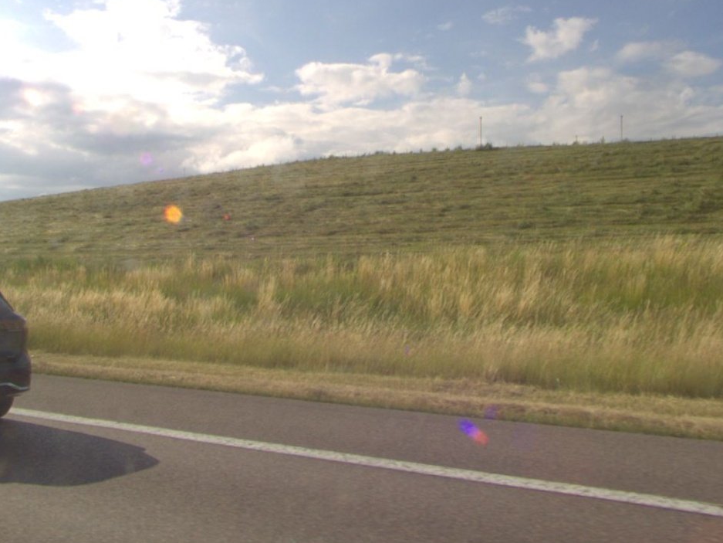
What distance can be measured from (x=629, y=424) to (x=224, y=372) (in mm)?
7099

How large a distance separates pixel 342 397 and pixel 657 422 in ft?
12.8

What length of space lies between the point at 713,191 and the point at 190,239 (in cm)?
2830

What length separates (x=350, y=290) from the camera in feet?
76.4

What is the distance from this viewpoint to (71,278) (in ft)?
93.7

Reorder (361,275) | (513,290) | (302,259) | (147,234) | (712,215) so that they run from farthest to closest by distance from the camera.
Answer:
(147,234) > (712,215) > (302,259) > (361,275) > (513,290)

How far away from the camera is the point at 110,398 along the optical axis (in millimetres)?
9923

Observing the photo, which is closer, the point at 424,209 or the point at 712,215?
the point at 712,215

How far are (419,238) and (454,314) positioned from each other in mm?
15712

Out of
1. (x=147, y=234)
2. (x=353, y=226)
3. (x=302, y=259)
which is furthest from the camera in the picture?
(x=147, y=234)

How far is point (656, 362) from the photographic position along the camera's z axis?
38.0 feet

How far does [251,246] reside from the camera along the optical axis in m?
39.2

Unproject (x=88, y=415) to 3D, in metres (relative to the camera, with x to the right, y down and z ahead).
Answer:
(-3.15, 1.60, 8.50)

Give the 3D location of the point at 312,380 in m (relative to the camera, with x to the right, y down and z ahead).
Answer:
(-0.81, 1.70, 12.23)

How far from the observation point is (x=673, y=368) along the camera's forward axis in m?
11.2

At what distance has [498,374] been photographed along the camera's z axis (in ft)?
40.1

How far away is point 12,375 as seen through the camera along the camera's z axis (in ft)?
23.7

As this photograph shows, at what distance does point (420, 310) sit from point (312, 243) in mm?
17126

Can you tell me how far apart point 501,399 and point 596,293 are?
424 inches

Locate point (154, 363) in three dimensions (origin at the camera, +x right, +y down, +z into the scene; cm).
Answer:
(-400, 170, 1437)

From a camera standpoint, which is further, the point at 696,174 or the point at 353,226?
the point at 696,174

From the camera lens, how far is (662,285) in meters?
21.5
